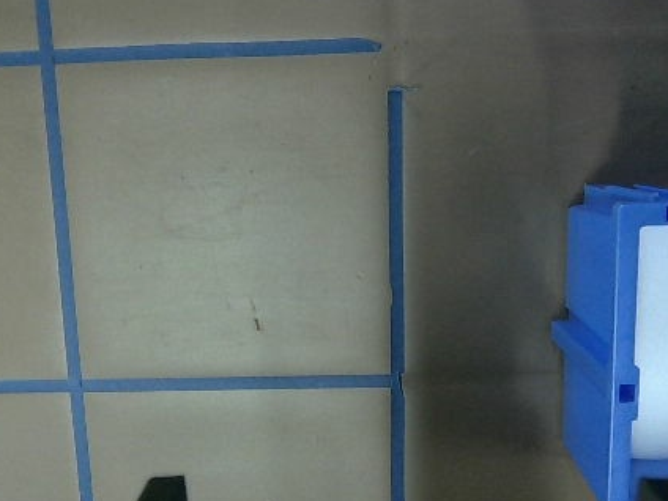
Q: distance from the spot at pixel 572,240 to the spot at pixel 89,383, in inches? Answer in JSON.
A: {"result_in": 14.3}
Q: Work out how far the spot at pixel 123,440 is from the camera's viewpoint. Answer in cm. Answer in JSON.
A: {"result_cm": 54.7}
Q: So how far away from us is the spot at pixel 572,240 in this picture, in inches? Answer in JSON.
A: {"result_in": 19.5}
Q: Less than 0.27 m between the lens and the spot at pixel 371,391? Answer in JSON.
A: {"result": false}
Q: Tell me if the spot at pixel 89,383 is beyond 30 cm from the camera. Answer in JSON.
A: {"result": true}
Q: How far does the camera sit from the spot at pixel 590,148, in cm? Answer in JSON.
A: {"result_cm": 49.8}
